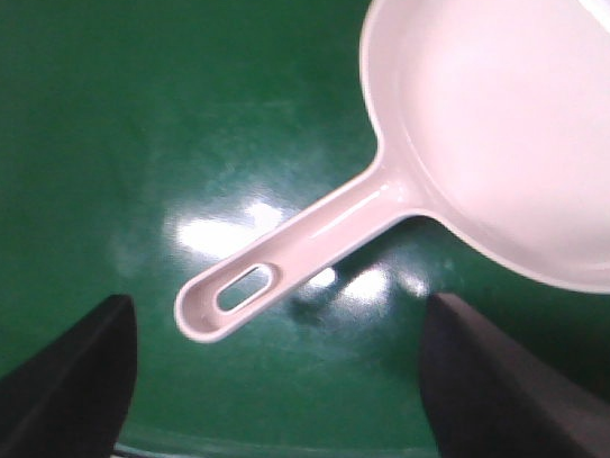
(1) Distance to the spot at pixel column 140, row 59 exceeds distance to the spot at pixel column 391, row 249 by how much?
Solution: approx. 5.8 centimetres
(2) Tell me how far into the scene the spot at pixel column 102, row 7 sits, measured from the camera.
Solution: approx. 40.6 centimetres
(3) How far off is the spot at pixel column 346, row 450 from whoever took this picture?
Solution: approx. 33.3 centimetres
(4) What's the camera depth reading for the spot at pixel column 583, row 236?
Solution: approx. 30.8 centimetres
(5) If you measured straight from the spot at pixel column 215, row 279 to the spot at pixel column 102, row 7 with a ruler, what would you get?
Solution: approx. 25.8 centimetres
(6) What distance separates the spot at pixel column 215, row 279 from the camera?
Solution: approx. 27.1 centimetres
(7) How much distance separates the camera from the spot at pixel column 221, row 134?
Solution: approx. 37.1 centimetres
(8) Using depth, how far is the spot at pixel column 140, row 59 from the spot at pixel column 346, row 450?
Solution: approx. 29.5 centimetres
